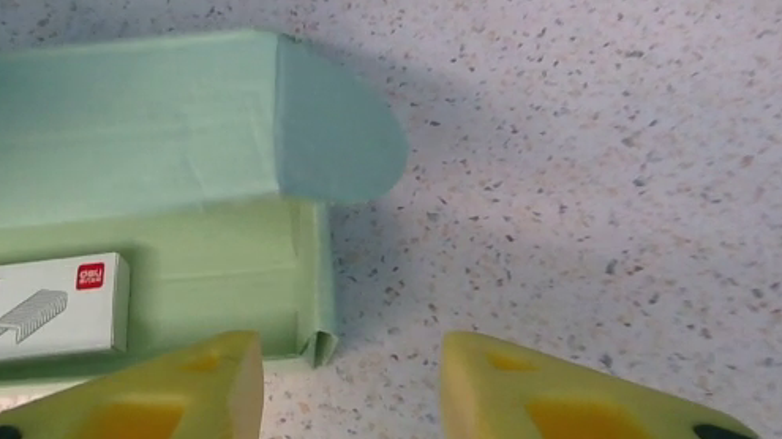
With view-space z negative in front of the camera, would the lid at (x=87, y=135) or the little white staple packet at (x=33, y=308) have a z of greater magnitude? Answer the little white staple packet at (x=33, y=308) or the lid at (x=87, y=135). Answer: the little white staple packet
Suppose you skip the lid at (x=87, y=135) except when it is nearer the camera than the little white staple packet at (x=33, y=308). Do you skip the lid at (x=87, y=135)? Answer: no
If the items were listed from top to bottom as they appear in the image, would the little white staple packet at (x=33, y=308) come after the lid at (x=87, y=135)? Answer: yes
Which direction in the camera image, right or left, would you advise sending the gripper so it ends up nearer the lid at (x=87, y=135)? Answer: left
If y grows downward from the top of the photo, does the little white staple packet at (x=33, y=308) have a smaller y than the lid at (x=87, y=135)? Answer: no
